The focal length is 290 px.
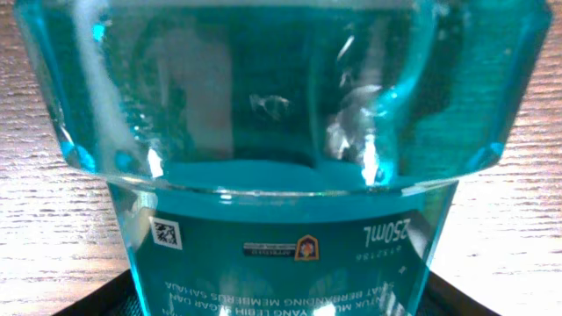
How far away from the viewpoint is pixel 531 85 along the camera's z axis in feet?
0.235

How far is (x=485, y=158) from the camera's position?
0.261ft

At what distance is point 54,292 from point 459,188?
0.145 metres

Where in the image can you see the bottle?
[281,132]

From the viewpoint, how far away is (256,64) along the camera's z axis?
60 millimetres

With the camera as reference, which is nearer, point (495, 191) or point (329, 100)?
point (329, 100)

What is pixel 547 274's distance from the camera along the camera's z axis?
0.320 feet

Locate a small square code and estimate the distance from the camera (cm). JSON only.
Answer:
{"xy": [164, 233], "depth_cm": 5.6}

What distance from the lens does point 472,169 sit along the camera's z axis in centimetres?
8.1

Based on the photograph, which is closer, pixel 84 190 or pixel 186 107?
pixel 186 107

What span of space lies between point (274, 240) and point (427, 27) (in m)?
0.056

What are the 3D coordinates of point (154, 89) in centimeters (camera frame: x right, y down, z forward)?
(-2.7, -1.5, 6.2)

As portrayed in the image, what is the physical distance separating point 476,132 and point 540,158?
23 mm

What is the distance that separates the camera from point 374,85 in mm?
65

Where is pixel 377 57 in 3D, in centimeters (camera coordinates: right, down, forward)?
(2.2, -2.2, 6.3)

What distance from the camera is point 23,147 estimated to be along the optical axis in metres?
0.081

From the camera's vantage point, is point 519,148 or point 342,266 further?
point 519,148

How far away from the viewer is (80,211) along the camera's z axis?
0.090 metres
